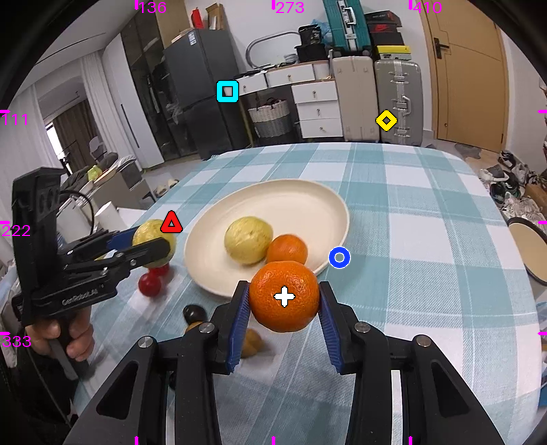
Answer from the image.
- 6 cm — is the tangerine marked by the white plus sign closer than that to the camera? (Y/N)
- N.
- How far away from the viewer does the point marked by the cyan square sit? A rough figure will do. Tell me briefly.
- 167 cm or so.
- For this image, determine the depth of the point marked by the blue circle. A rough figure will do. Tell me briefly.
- Roughly 23 cm from the viewpoint.
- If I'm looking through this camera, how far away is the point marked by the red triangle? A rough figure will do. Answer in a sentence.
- The camera is 40 cm from the point marked by the red triangle.
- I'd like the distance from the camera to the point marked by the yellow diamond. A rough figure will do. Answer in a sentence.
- It's 137 cm away.
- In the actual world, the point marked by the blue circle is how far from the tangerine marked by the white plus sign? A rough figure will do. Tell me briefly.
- Best guess: 15 cm.
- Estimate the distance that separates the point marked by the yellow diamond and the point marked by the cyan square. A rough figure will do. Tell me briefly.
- Straight line: 151 cm.
